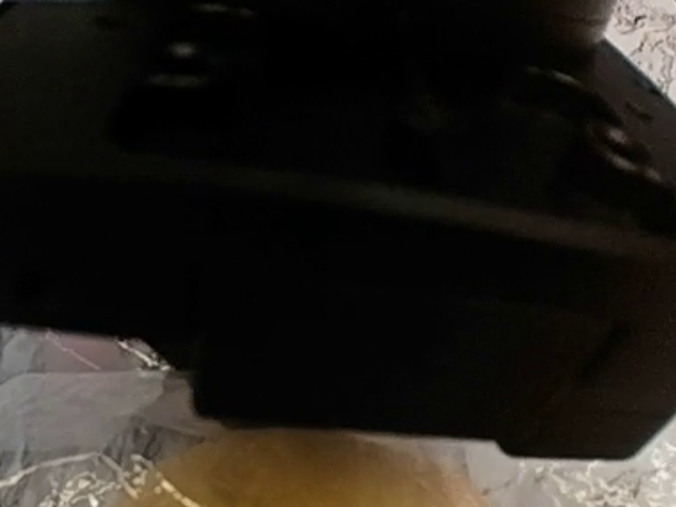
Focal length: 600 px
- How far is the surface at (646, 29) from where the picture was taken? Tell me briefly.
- From the lens, the surface at (646, 29) is about 0.225 m away.
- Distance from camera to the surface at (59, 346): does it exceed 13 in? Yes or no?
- No
